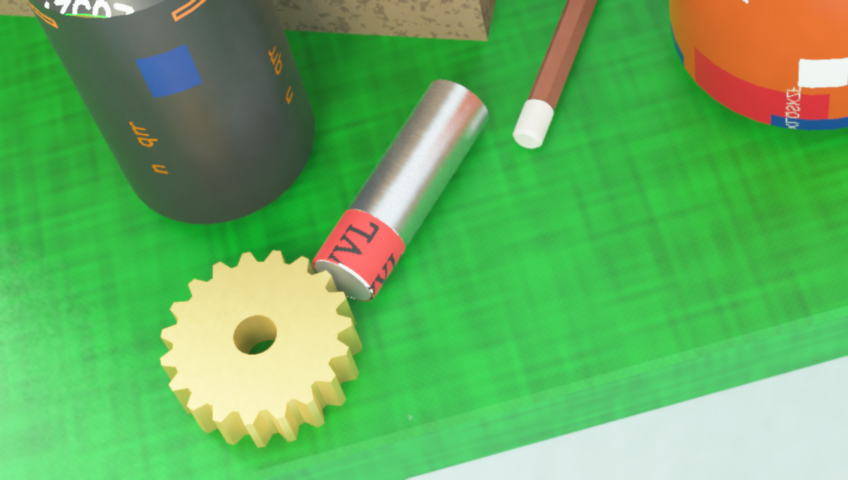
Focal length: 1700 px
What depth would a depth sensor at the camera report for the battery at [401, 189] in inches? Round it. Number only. 20
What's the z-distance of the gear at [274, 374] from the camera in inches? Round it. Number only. 19
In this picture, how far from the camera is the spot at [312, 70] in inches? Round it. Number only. 22
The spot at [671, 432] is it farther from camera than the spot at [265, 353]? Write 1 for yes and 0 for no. 1
